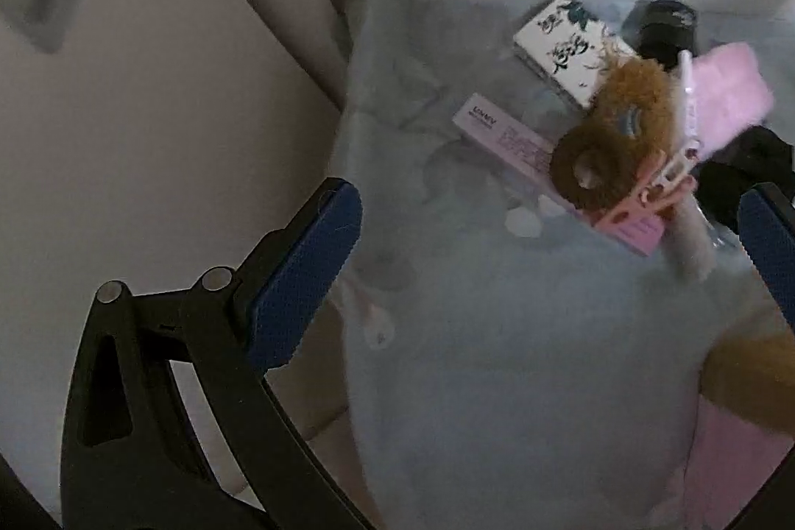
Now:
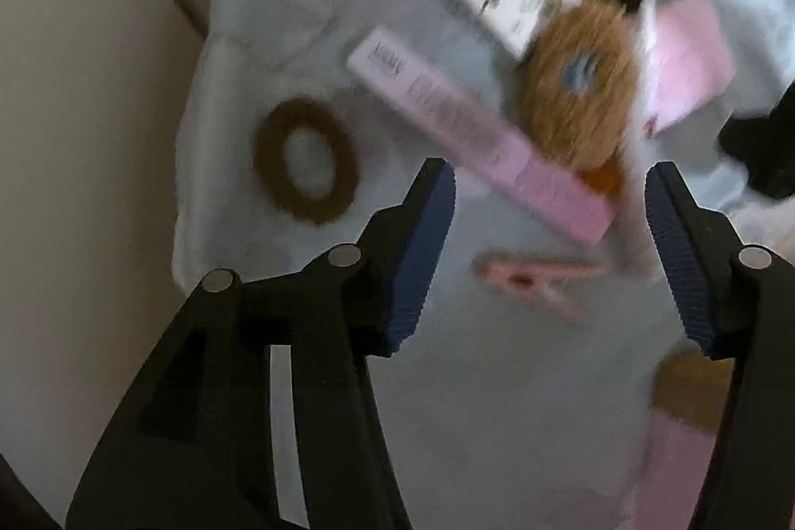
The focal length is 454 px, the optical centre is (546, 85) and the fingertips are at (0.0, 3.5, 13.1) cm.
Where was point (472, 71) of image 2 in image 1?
[550, 121]
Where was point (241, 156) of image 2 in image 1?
[381, 194]
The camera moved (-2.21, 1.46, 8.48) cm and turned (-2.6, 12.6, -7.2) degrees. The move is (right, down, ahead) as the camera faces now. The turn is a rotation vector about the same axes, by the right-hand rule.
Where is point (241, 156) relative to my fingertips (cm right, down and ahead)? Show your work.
Match in image 1: (381, 194)
Lens distortion: too large to triangulate
Estimated depth ≈ 14.7 cm
Right of the camera ≈ -12.0 cm
Down from the camera ≈ 2.8 cm
Offset = (right, down, depth) - fingertips = (-12.0, 2.8, 14.7) - (0.0, 3.5, 13.1) = (-12.0, -0.7, 1.6) cm
Between the fingers? no
